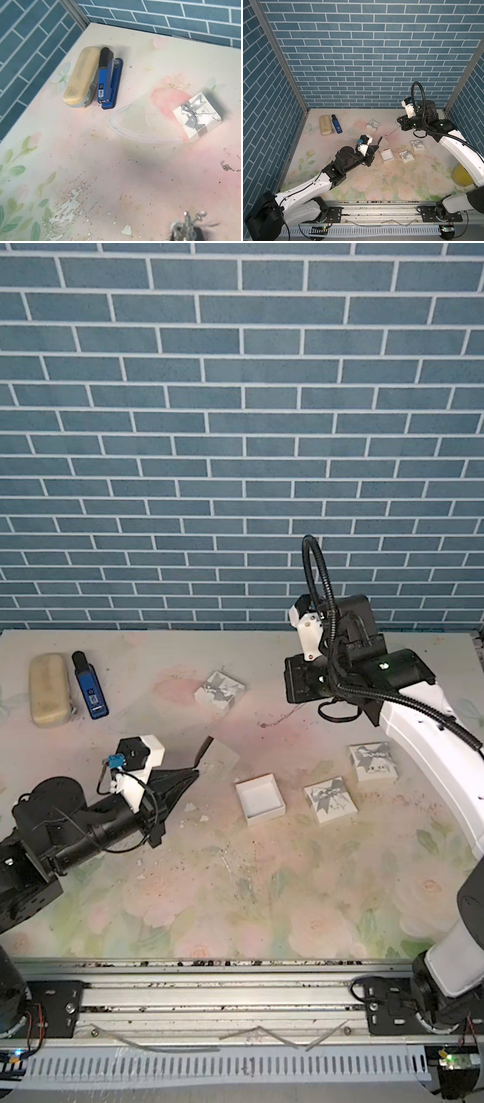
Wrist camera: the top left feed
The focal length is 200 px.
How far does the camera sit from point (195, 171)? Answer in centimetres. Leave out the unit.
38.0
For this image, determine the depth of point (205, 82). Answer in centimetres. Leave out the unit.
45.2
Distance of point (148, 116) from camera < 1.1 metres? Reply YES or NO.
YES
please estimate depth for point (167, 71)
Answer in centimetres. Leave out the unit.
52.1
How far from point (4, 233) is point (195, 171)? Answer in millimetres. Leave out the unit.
455
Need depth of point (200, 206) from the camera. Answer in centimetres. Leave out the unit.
34.8
